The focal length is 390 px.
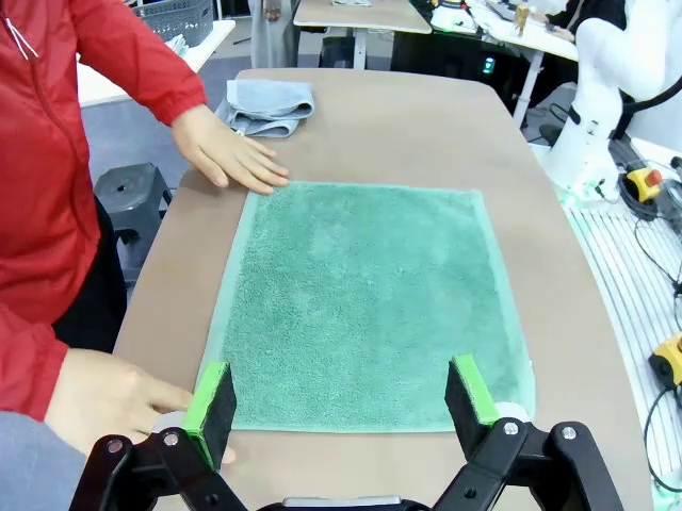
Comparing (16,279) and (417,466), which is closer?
(417,466)

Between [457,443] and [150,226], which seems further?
[150,226]

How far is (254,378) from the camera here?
360 mm

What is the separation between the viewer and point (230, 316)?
0.40 metres

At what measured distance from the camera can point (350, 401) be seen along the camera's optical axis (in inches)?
13.77

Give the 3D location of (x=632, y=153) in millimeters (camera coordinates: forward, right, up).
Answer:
(906, 897, 333)

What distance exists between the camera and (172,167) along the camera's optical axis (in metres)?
2.00

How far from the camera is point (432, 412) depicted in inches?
13.55

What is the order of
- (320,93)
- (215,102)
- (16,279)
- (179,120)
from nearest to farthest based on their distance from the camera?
(16,279) → (179,120) → (320,93) → (215,102)

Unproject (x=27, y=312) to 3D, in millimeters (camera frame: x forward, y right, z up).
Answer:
(374, -397, -63)

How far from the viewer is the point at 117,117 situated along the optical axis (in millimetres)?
2408

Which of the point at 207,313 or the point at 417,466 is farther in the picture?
the point at 207,313

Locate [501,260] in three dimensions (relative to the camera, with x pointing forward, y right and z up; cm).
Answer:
(47.1, 21.0, 0.3)

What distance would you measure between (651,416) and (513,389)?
1.225 ft

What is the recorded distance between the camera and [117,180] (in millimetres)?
1278

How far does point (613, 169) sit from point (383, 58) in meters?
2.26

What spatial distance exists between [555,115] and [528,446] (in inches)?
129.07

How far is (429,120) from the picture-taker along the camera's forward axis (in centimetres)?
68.3

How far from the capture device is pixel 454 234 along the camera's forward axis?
49.5 cm

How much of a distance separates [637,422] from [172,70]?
732mm

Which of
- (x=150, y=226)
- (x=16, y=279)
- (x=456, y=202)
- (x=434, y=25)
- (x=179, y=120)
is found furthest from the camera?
(x=434, y=25)

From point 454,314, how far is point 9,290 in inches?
20.86

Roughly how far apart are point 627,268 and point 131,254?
1735mm
